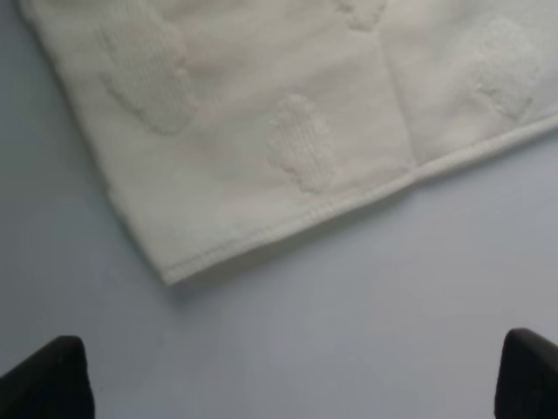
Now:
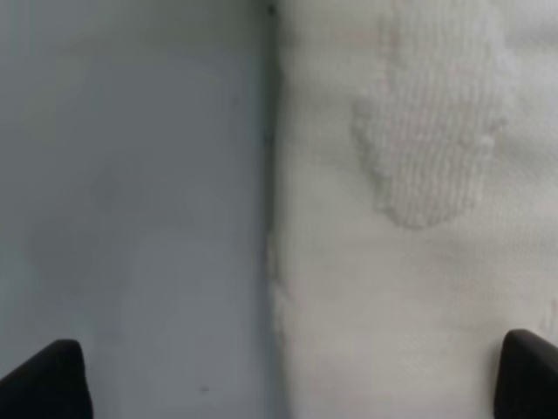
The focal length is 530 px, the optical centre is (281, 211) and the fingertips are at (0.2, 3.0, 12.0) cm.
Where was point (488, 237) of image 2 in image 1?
[215, 123]
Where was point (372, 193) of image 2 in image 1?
[139, 121]
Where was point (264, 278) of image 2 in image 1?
[104, 195]
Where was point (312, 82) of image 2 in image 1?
[75, 74]
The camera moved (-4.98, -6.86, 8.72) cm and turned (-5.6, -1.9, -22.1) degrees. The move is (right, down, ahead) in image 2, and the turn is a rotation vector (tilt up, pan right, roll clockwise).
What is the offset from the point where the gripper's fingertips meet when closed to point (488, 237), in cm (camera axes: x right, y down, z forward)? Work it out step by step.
Same point in image 1: (215, 123)
Lens distortion: small
With the camera's turn undone = (215, 123) rotated by (5.6, 1.9, 22.1) degrees = (280, 55)
Shift in x = 280 - 488 = -208 px
Pixels from centre = 280 - 281 = -1 px
Depth = (focal length * move right - pixels from centre * move ahead) / shift = (530 * (-4.98) - (-1) * 8.72) / (-208) = (-2639.4 - (-8.72)) / (-208) = -2630.68 / (-208) = 12.6 cm
Right of the camera = (x - centre x) * depth / focal length = (488 - 281) * 12.6 / 530 = 4.9 cm
Down from the camera = (y - centre y) * depth / focal length = (237 - 211) * 12.6 / 530 = 0.6 cm
Offset = (right, down, depth) - fingertips = (4.9, 0.6, 12.6) - (0.2, 3.0, 12.0) = (4.7, -2.4, 0.6) cm
Between the fingers? no
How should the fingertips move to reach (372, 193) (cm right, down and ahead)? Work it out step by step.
Same point in image 1: (139, 121)
Lens distortion: small
With the camera's turn undone = (139, 121) rotated by (5.6, 1.9, 22.1) degrees = (209, 24)
Shift in y = 24 - 193 = -169 px
Pixels from centre = 24 - 211 = -187 px
Depth = (focal length * move down - pixels from centre * move ahead) / shift = (530 * (-6.86) - (-187) * 8.72) / (-169) = (-3635.8 - (-1630.64)) / (-169) = -2005.16 / (-169) = 11.9 cm
Right of the camera = (x - centre x) * depth / focal length = (372 - 281) * 11.9 / 530 = 2.0 cm
Down from the camera = (y - centre y) * depth / focal length = (193 - 211) * 11.9 / 530 = -0.4 cm
Offset = (right, down, depth) - fingertips = (2.0, -0.4, 11.9) - (0.2, 3.0, 12.0) = (1.8, -3.4, -0.1) cm
Between the fingers? no
